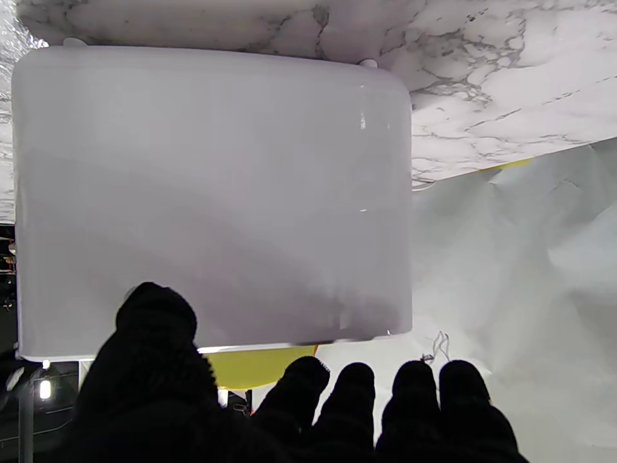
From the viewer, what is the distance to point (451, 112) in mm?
286

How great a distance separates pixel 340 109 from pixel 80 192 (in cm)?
13.5

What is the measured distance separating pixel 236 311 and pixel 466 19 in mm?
190

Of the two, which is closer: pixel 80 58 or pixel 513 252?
pixel 80 58

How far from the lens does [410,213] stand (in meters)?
0.207

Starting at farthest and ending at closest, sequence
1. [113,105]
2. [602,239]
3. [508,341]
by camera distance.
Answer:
1. [508,341]
2. [602,239]
3. [113,105]

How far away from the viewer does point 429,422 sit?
0.338 ft

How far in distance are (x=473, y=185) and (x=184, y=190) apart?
0.688 metres

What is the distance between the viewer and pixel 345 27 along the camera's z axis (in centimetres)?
19.0

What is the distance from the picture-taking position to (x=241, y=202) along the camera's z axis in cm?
17.8

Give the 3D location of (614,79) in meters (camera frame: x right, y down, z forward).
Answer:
(0.214, -0.106, 0.235)

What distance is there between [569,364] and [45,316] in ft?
2.451

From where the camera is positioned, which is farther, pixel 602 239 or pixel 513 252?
pixel 513 252

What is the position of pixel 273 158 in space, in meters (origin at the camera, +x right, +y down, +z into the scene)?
(-0.018, -0.037, 0.183)

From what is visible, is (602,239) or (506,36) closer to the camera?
(506,36)

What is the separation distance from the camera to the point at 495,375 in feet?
2.278

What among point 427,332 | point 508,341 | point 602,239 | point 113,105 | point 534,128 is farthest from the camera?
point 427,332

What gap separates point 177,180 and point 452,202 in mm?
683

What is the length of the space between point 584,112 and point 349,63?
22.3 centimetres

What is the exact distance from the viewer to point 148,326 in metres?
0.077

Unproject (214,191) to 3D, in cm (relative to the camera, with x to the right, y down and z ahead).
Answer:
(-4.6, -1.9, 17.6)

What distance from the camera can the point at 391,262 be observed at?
0.631ft

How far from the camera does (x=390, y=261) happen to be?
192 millimetres
